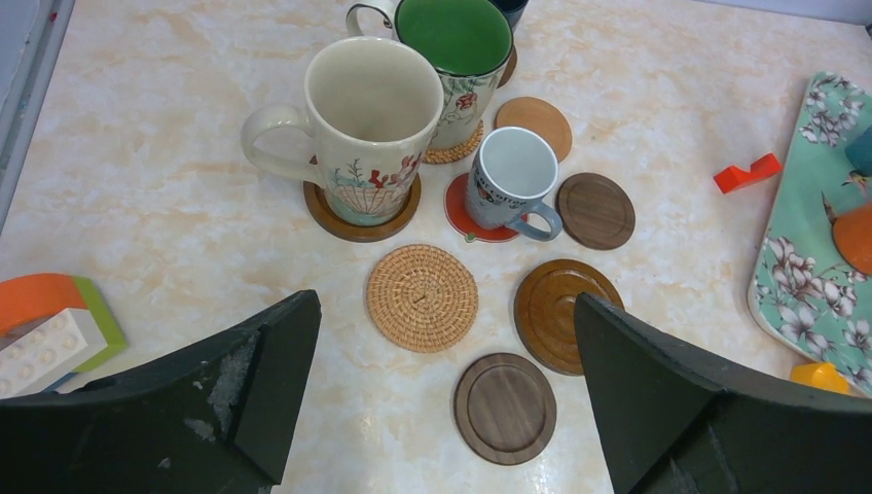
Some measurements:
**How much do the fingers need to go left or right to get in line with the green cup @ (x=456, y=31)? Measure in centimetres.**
Best guess: 1.1 centimetres to the right.

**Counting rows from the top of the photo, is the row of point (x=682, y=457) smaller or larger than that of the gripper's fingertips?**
The row number is larger for point (x=682, y=457).

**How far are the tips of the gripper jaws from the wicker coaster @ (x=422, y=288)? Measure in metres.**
0.250 metres in a straight line.

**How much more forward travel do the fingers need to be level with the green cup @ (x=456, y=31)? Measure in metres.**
Close to 0.330 metres.

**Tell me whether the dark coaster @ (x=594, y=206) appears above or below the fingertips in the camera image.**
In the camera image, the dark coaster @ (x=594, y=206) is above the fingertips.

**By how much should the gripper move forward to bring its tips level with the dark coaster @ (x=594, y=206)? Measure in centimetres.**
That'd be 25.6 centimetres.

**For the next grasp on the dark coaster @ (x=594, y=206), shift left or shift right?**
The dark coaster @ (x=594, y=206)? right.

